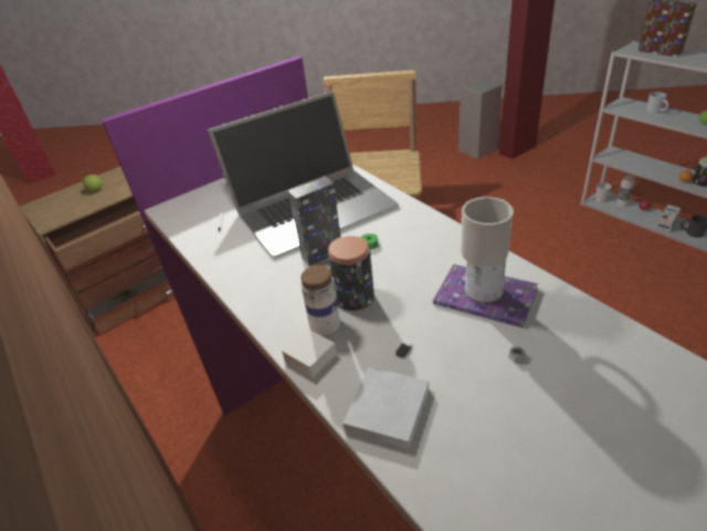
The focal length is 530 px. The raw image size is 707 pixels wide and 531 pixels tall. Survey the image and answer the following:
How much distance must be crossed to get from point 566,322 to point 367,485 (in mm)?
1064

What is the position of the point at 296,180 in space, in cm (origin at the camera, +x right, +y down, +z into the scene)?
(-15.5, -23.1, 144.9)

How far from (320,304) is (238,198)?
53.8 cm

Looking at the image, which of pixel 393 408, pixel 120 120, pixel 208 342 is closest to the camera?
pixel 393 408

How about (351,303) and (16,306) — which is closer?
(16,306)

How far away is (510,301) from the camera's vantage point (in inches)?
40.93

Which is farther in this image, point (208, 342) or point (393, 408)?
point (208, 342)

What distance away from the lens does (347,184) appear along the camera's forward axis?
1.452 metres

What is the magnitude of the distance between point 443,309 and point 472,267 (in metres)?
0.110

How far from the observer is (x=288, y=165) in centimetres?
142.9

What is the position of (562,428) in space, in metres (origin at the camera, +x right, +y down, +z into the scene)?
(0.327, 0.254, 0.828)

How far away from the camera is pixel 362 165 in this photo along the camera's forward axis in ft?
8.393

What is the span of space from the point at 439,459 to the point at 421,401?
0.097 m

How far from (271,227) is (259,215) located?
0.237 feet

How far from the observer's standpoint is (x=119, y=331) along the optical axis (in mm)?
2487

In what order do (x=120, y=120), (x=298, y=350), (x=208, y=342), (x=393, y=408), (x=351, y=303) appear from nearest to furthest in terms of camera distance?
1. (x=393, y=408)
2. (x=298, y=350)
3. (x=351, y=303)
4. (x=120, y=120)
5. (x=208, y=342)

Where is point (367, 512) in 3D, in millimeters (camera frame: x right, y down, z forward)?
(44, 795, 1709)

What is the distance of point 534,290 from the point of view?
1.058 m

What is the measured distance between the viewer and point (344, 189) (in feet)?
4.693

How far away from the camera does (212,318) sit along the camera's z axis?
1795 millimetres

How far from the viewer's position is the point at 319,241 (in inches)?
46.71

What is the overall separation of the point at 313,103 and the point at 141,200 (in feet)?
1.766

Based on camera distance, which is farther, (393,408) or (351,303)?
(351,303)
